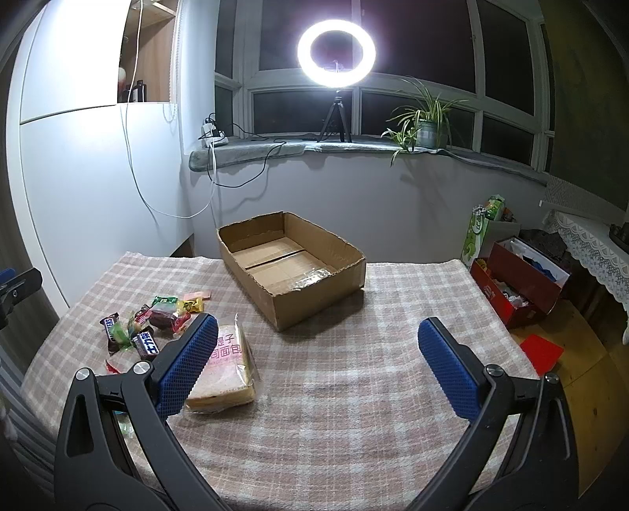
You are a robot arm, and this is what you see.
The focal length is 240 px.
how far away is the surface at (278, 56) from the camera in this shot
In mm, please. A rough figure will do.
1157 mm
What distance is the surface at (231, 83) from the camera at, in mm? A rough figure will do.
1086 mm
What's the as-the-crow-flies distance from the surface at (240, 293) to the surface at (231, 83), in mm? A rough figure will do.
1287 mm
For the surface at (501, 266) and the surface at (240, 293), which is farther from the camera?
the surface at (501, 266)
